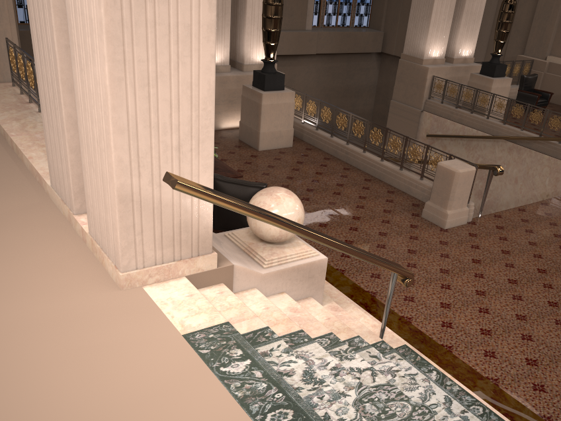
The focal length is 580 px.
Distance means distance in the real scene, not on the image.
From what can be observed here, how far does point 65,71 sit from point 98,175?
897mm

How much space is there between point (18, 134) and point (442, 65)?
10.4 metres

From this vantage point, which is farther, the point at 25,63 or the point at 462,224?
the point at 462,224

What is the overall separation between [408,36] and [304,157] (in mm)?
5756

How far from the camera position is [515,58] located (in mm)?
17306

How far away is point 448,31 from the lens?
45.8ft

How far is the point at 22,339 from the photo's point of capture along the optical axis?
3.45m

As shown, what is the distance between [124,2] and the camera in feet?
11.2

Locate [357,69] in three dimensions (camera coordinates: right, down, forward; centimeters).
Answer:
(283, -511, 2204)

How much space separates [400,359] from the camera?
462 centimetres

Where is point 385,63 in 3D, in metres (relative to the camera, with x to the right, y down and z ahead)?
(3.89, -5.37, 22.32)

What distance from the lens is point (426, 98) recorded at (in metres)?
14.0

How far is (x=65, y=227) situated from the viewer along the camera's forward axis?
4.86 metres

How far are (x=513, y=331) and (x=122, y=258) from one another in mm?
3884

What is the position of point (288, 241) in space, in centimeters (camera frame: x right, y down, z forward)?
(7, 28, 517)

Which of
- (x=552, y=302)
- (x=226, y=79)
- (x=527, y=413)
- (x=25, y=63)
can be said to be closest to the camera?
(x=527, y=413)

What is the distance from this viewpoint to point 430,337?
546 cm

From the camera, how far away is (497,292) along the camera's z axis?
6.34 meters

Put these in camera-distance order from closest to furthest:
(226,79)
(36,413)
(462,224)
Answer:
(36,413)
(462,224)
(226,79)

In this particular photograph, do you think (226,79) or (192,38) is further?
(226,79)

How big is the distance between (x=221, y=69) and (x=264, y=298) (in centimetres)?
736

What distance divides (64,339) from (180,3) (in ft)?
6.88

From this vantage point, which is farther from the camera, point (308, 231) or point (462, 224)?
point (462, 224)
